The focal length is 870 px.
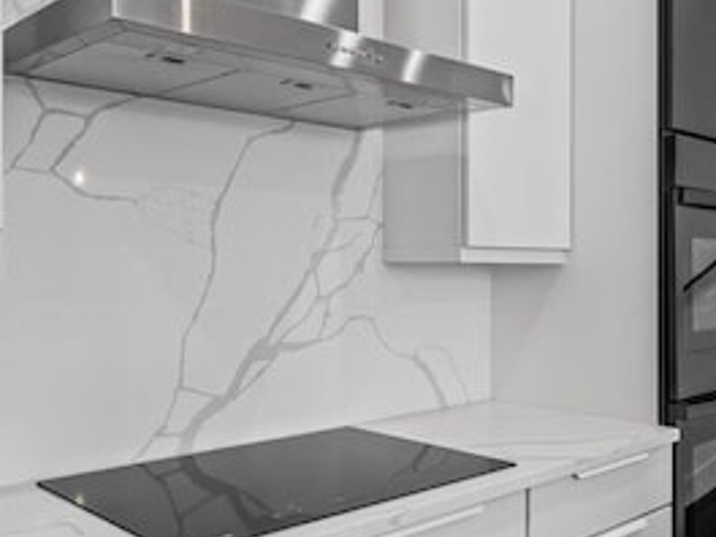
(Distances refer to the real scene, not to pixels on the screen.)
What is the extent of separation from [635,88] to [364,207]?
2.44 feet

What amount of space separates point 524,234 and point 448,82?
1.96ft

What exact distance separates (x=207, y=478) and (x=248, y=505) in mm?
218

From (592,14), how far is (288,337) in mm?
1155

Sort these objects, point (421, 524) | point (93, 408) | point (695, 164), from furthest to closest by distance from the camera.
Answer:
point (695, 164)
point (93, 408)
point (421, 524)

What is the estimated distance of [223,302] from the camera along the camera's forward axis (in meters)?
1.92

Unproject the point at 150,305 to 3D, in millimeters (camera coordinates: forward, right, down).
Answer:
(1800, -420, 77)

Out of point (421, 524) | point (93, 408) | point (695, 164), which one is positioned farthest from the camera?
point (695, 164)

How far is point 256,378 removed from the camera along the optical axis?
6.51 ft

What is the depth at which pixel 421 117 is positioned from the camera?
203 centimetres

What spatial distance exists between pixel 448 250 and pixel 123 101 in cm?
82

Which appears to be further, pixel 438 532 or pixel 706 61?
pixel 706 61

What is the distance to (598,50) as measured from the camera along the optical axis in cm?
225

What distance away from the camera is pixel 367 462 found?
1.77m

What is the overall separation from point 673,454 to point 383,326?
0.79m

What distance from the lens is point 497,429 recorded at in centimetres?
210

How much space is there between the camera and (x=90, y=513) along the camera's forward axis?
1424mm

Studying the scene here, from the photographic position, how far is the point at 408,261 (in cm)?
224

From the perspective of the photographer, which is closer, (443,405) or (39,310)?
(39,310)

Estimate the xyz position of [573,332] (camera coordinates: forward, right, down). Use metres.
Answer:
(2.30, 0.58, 0.17)

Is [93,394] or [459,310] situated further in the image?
[459,310]

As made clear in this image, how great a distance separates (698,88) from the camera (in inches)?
84.8

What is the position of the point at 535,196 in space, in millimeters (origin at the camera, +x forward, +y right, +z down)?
(2211, 462, -184)
